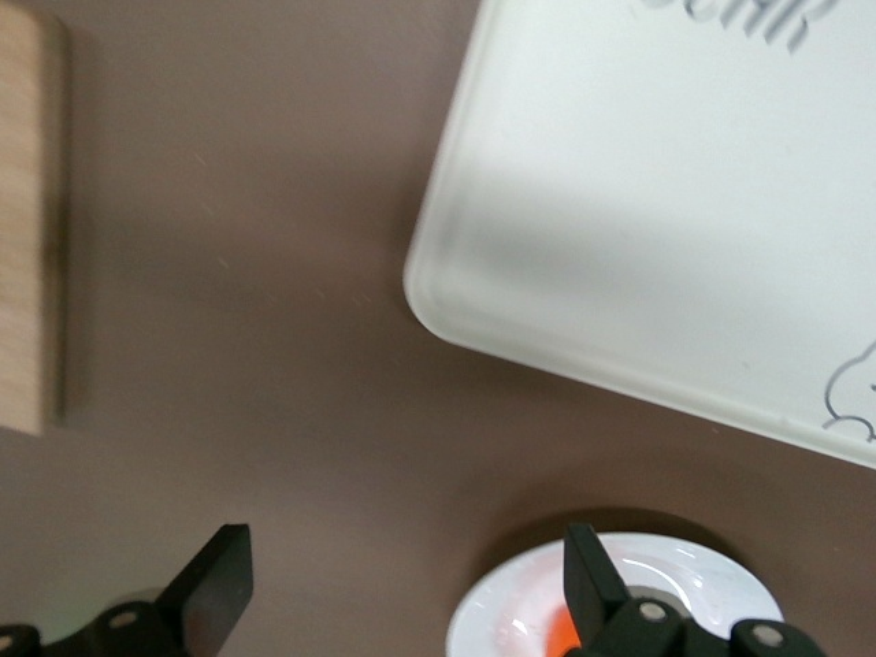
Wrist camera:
(1) left or right of the gripper, the white plate at (503, 619)?
Solution: right
(2) Across and up/down, how far is the wooden cutting board at (32, 40) from where the TCP is pointing? Use centimeters.
Solution: 17.7 to the left; 18.9 up
(3) How far must the jaws travel forward to reach the level of the wooden cutting board at (32, 40)? Use centimeters.
Solution: 9.4
